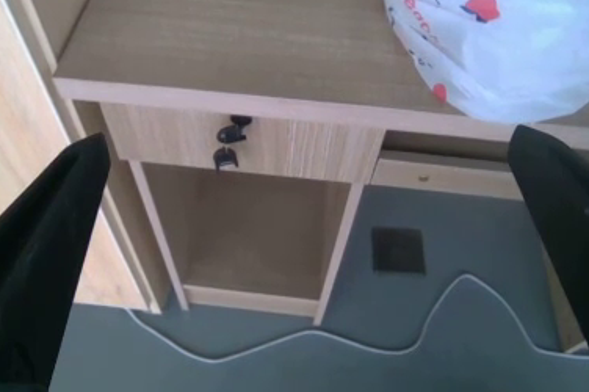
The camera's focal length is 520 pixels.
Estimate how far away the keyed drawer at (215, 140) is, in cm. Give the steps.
Real size ≈ 28.2 cm
Edges: (111, 130), (374, 157)
Size in the image = √((374 - 111)² + (157 - 130)²) = 264 px
Distance from the camera = focal length × real size / size in the image = 520 × 28.2 / 264 = 55.5 cm
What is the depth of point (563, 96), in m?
0.438
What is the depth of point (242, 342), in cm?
101.3
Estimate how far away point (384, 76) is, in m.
0.490
